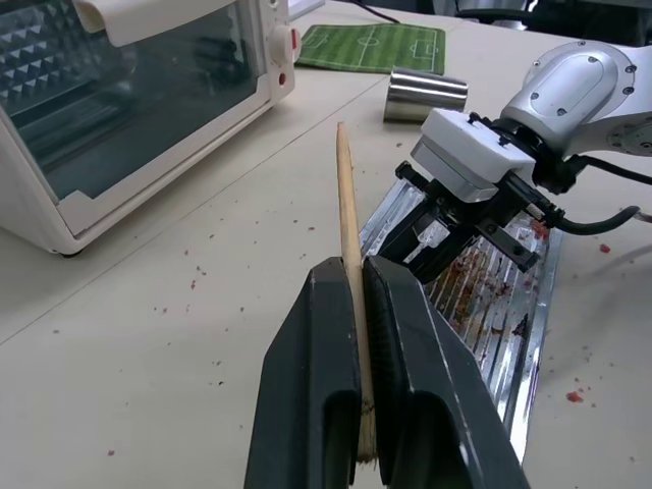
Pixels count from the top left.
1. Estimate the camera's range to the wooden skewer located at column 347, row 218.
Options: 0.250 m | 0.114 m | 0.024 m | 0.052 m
0.114 m
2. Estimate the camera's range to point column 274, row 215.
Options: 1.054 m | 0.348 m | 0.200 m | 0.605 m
0.348 m
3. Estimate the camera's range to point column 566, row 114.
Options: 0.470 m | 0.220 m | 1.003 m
0.220 m
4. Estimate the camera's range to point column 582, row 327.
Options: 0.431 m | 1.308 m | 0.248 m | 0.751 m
0.248 m
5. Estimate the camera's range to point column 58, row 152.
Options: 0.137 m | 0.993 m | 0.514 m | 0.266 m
0.266 m
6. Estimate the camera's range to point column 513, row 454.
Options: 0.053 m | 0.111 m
0.053 m
